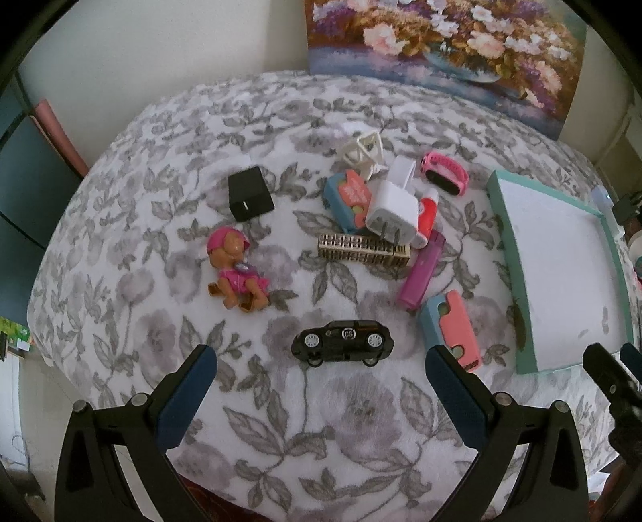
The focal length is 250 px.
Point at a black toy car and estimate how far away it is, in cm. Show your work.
Position in the image: (366, 341)
Opposite edges: (292, 344), (393, 342)
Size in the image = √((393 - 292)² + (344 - 342)²) = 101 px
Real size ≈ 7.2 cm
Distance = focal length × real size / size in the image = 250 × 7.2 / 101 = 17.8 cm
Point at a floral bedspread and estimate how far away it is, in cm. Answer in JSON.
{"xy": [291, 441], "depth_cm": 16.4}
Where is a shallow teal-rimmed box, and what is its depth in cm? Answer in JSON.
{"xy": [506, 233], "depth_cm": 20.2}
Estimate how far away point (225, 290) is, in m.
0.193
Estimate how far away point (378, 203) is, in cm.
18.3
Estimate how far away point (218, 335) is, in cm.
20.3
